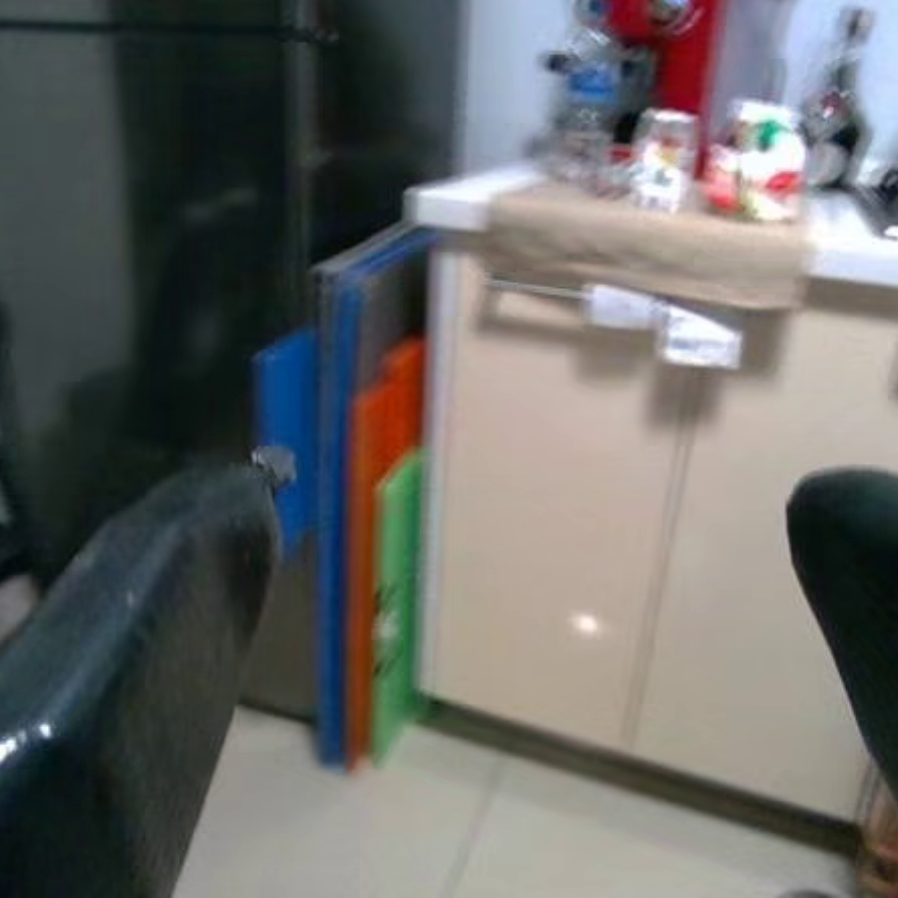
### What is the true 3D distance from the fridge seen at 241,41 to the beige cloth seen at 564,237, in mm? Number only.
397

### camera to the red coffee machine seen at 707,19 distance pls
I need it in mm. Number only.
1019

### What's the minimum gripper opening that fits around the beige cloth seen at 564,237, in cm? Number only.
7.9

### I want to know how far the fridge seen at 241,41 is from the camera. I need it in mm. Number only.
862

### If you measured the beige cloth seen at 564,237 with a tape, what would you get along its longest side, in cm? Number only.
31.8

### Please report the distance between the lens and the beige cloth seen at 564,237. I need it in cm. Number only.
84.7

